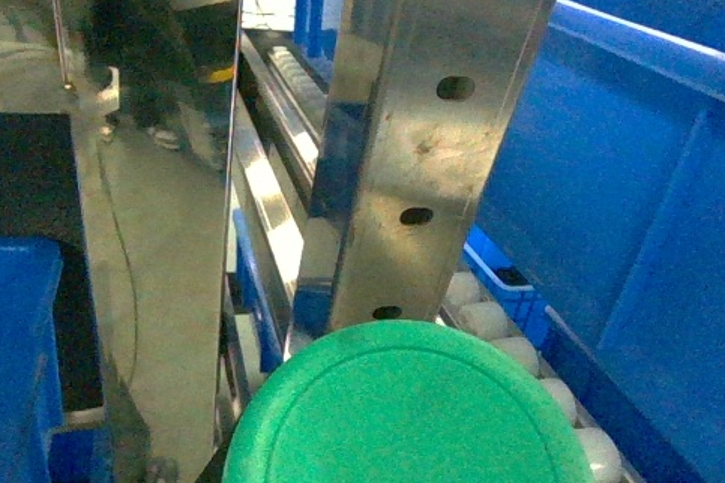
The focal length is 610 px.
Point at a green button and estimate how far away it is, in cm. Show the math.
Location: (406, 465)
Endpoints: (228, 460), (584, 460)
Size in pixels = 584 - 228 = 356 px
Actual size: about 3.9 cm
Distance = focal length * actual size / size in pixels = 610 * 3.9 / 356 = 6.7 cm
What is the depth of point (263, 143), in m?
0.631
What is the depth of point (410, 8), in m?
0.161
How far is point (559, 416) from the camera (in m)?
0.069
